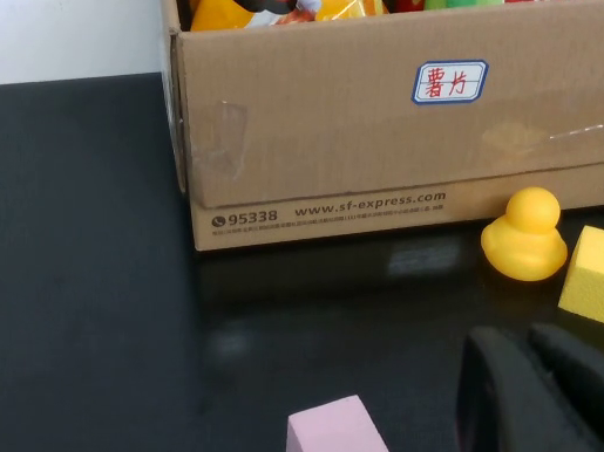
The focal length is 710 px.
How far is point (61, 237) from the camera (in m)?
0.47
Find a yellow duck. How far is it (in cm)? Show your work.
Position in the image: (524, 247)
Endpoints: (502, 272), (558, 206)
Span in the image = sqrt((558 - 502)**2 + (272 - 206)**2) = 87 px
Physical span ~ 5.2 cm
Depth = focal length * physical span / span in the image = 710 * 5.2 / 87 = 42.4 cm
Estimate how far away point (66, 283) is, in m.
0.44
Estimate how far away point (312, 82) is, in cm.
37.6
